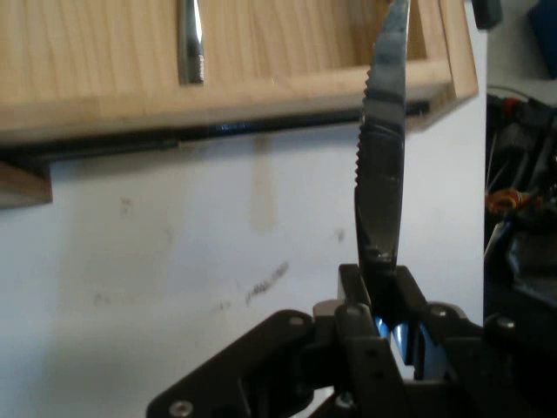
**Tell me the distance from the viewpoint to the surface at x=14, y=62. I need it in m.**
About 0.408 metres from the camera.

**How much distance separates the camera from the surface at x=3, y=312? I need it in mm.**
Roughly 416 millimetres from the viewpoint.

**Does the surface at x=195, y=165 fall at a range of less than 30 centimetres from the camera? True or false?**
False.

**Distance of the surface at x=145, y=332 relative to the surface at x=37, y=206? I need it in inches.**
That's roughly 5.2 inches.

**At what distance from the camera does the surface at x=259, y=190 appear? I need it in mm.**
Approximately 446 millimetres.

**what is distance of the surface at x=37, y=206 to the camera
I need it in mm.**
The depth is 426 millimetres.

